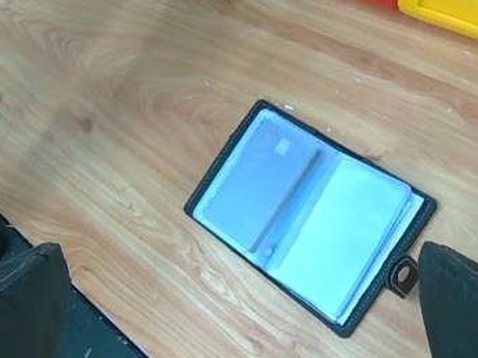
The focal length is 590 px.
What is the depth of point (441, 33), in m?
0.398
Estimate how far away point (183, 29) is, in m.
0.510
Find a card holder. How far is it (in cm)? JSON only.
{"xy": [318, 217], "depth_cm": 39.4}
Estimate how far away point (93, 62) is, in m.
0.552
